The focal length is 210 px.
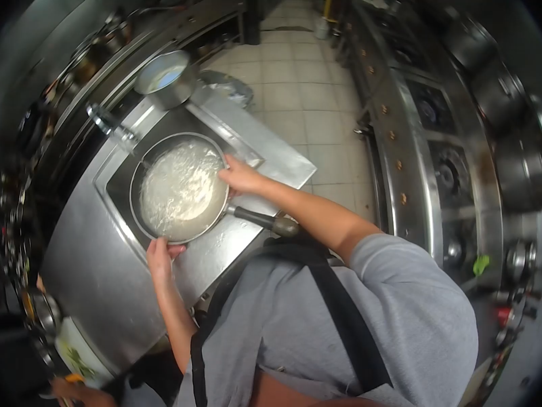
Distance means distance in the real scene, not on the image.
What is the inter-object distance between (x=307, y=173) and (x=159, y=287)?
46.3 cm

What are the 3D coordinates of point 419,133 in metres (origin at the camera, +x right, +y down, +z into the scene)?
(0.643, -0.302, 0.697)

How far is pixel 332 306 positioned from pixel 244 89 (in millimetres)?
1126

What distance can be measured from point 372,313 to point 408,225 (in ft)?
2.642

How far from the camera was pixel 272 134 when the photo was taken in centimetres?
56.5

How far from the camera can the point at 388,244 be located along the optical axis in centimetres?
23.5

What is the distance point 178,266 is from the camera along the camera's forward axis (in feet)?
1.697

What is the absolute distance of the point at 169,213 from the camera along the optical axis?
20.17 inches

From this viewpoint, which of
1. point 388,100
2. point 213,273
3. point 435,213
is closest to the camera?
point 213,273

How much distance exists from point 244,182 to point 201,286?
298mm

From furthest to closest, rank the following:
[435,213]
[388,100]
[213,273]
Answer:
1. [388,100]
2. [435,213]
3. [213,273]

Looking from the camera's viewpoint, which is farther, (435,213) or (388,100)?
(388,100)

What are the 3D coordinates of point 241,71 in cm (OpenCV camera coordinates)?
(-26.2, -118.4, 158.9)

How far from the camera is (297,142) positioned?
1.481 m

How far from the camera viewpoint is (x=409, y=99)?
72.6 cm

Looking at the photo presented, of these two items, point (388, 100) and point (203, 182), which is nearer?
point (203, 182)

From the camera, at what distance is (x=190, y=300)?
49.8 centimetres

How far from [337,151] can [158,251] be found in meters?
1.378

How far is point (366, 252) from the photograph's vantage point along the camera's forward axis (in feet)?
0.796

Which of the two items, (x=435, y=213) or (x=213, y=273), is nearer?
(x=213, y=273)

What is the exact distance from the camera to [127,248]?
51.9 centimetres

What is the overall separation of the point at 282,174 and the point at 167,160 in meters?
0.331

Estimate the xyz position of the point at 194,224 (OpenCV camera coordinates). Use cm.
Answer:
(-20.4, 5.5, 52.6)
